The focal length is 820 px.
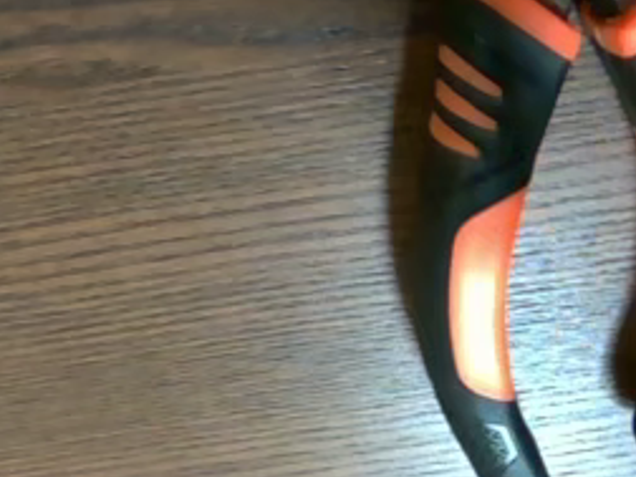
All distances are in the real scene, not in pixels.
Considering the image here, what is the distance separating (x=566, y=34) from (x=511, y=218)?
1.02 inches

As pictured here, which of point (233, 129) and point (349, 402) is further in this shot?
point (349, 402)

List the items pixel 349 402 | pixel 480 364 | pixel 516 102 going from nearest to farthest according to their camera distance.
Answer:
pixel 516 102 → pixel 480 364 → pixel 349 402

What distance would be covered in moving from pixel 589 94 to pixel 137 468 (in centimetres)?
10.4

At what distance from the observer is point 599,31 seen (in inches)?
4.37

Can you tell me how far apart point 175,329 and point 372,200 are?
40 mm

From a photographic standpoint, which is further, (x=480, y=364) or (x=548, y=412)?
(x=548, y=412)

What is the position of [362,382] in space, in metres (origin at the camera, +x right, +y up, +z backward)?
(0.008, -0.026, -0.148)

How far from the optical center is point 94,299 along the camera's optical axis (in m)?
0.136

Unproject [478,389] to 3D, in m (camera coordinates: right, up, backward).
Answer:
(0.025, -0.024, -0.130)

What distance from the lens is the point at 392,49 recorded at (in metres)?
0.121

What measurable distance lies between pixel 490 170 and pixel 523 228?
0.088ft

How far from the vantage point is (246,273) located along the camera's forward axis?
0.445ft

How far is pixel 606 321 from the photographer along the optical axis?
0.146m

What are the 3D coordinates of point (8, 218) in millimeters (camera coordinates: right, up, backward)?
(-49, 3, -128)

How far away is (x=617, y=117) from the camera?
0.128 metres

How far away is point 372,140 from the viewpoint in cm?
12.7

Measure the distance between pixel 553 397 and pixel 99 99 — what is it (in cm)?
9.6

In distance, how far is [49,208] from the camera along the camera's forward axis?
12.8 cm

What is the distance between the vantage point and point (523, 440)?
137 millimetres

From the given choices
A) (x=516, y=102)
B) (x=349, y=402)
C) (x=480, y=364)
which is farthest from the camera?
(x=349, y=402)

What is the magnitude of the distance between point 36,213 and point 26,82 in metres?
0.021
